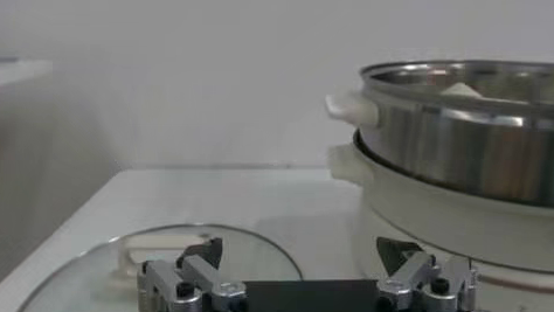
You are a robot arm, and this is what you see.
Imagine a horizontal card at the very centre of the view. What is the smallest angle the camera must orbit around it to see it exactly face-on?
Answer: About 69°
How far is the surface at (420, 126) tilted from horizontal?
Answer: About 88°
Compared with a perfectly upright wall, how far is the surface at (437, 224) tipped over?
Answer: About 2°
